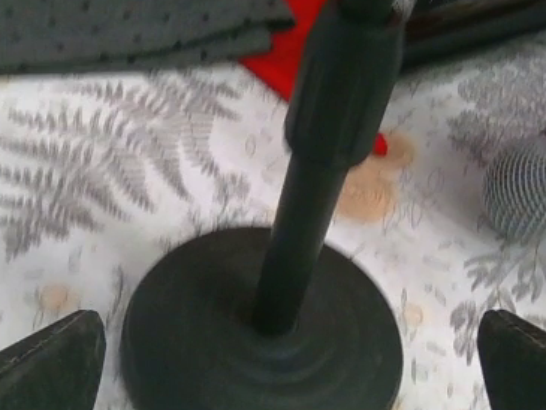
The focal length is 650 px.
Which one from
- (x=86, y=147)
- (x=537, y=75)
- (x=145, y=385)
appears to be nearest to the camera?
(x=145, y=385)

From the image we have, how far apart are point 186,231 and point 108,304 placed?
0.051 m

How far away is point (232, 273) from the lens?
0.253 metres

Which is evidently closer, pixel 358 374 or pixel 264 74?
pixel 358 374

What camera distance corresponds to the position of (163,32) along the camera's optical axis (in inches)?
14.34

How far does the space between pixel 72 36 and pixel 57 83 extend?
3.0 cm

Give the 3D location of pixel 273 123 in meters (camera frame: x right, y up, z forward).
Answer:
(0.000, 0.044, 0.351)

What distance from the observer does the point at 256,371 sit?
22.7 cm

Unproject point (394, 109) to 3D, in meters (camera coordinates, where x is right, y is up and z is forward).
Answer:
(0.072, 0.056, 0.379)

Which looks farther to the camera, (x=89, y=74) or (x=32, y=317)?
(x=89, y=74)

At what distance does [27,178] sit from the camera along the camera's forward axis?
295mm

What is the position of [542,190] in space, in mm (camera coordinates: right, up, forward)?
(125, 7, 292)

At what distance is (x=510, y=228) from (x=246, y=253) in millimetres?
134

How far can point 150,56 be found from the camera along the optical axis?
360mm

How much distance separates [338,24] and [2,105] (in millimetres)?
233

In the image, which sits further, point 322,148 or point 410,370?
point 410,370

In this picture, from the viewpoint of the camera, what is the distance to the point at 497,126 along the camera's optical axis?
0.387 m

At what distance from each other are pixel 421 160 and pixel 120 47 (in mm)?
174

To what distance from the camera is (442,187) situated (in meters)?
0.340

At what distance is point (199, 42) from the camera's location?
1.197ft

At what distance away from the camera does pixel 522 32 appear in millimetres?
417

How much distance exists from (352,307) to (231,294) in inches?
1.91

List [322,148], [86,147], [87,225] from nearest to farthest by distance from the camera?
[322,148], [87,225], [86,147]
